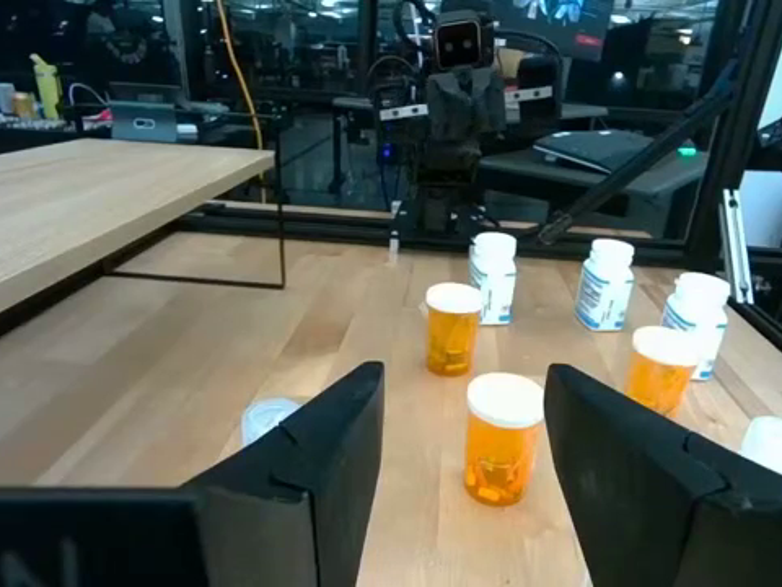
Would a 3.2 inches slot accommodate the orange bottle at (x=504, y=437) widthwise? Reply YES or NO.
YES
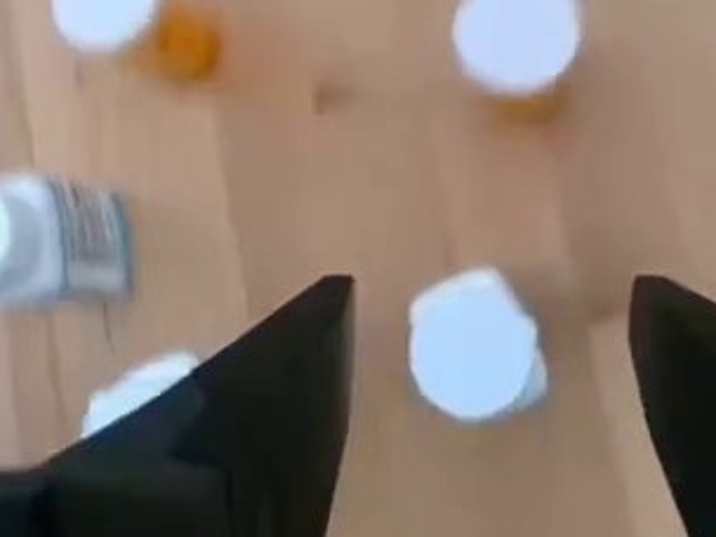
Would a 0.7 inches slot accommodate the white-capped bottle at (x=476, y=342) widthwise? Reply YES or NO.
NO
